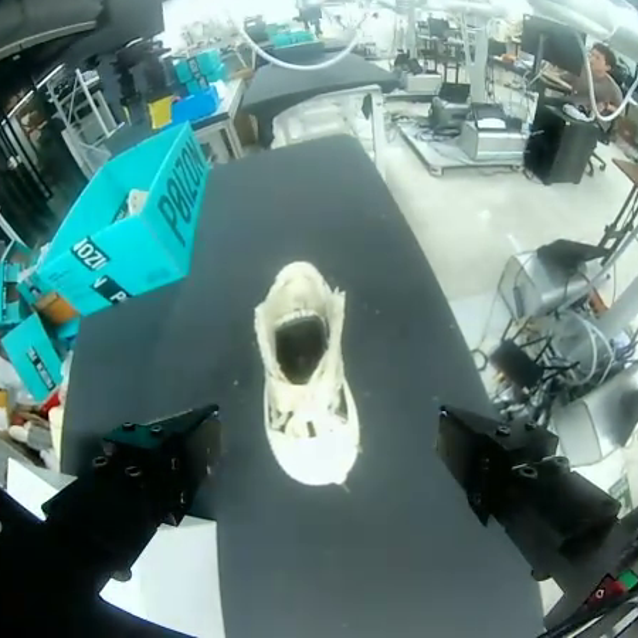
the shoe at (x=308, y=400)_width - 3 in
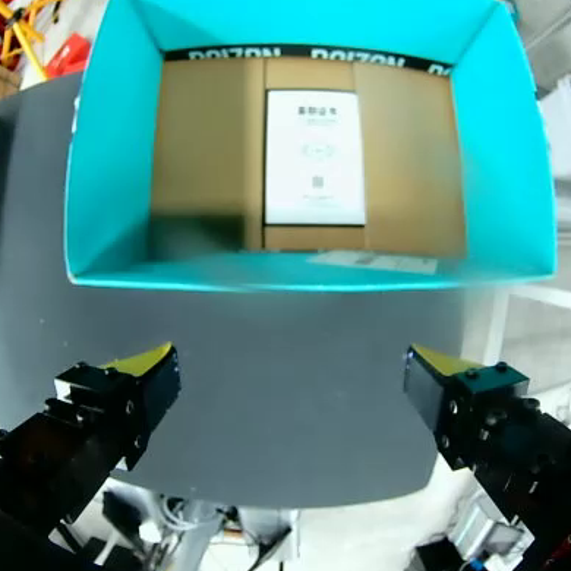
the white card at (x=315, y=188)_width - 4 in
